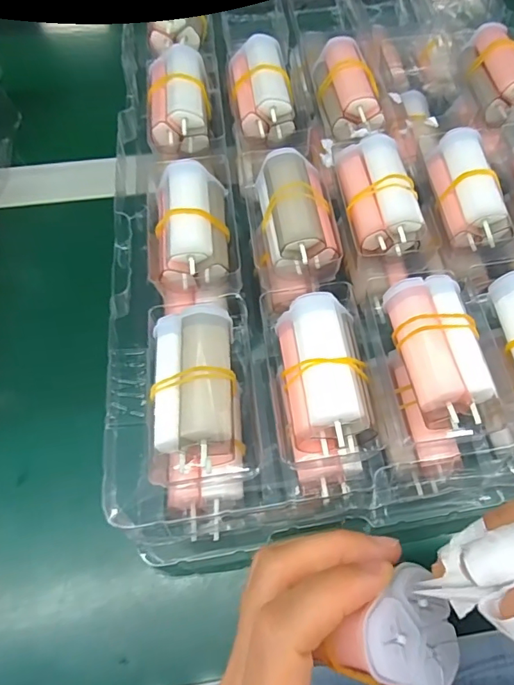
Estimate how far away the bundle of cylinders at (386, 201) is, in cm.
25.4
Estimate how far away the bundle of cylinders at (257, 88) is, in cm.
29.3
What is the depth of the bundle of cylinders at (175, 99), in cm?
29.4
